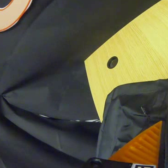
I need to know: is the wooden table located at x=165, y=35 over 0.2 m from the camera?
yes
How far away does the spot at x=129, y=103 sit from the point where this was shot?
Maybe 38.2 cm.
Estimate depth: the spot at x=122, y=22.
Maybe 57.5 cm.
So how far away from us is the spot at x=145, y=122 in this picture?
The depth is 33.4 cm.
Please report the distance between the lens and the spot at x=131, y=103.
37.8 cm, roughly.
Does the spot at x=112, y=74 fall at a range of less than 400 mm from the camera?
no
